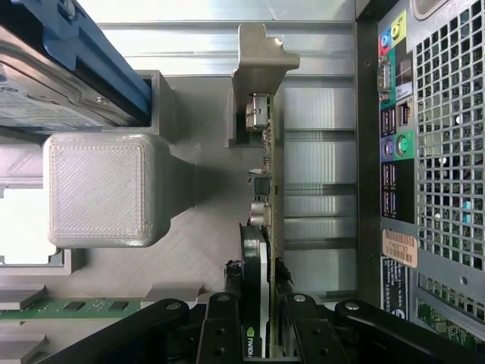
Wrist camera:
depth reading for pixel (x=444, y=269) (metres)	0.143
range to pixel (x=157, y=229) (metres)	0.074
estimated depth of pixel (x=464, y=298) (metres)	0.141
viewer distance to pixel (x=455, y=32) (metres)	0.134
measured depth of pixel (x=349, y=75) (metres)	0.218
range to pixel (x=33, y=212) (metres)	0.193
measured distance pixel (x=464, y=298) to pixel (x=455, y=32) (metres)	0.124
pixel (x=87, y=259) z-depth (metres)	0.210
